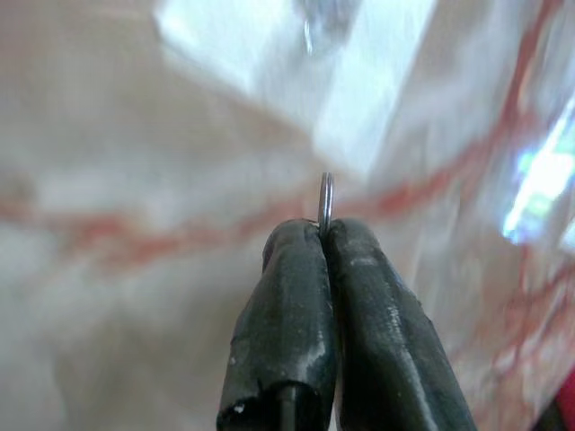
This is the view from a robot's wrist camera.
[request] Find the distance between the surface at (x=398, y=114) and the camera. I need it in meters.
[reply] It's 0.15 m away.
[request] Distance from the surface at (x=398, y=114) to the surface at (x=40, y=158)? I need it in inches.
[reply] Just about 5 in.
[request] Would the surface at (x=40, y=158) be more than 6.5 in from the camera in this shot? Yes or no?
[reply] No.
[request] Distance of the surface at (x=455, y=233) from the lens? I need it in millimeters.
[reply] Close to 200 mm.
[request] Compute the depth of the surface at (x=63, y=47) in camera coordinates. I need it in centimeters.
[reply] 9 cm from the camera.
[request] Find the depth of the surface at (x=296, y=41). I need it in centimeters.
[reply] Estimated at 12 cm.
